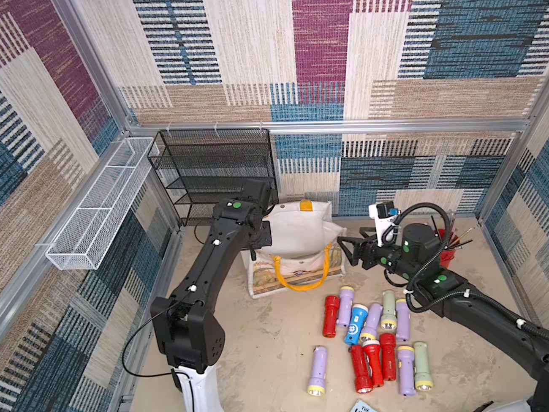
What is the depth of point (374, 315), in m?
0.946
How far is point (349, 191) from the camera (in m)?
1.182
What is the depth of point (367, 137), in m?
1.018
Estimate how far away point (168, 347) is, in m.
0.529
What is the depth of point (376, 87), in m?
0.889
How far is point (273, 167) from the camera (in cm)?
105.0
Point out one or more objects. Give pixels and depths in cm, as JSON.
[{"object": "purple flashlight", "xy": [406, 358], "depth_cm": 85.8}, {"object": "white wire mesh basket", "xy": [121, 178], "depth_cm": 87.0}, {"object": "purple flashlight", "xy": [346, 293], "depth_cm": 98.8}, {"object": "purple flashlight lone", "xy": [319, 351], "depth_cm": 87.1}, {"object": "blue flashlight", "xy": [358, 319], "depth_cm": 93.2}, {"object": "purple flashlight", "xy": [369, 331], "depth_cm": 90.7}]
